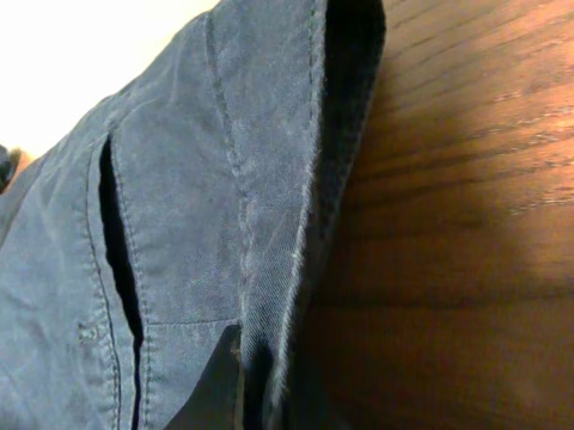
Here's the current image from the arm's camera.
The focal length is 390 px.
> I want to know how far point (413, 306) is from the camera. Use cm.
Around 10 cm.
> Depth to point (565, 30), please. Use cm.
9 cm or so.
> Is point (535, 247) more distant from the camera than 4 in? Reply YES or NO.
NO.
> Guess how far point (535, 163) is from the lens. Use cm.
Around 9 cm.
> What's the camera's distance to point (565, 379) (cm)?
Approximately 7 cm.
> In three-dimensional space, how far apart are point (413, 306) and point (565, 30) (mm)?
Approximately 72 mm.
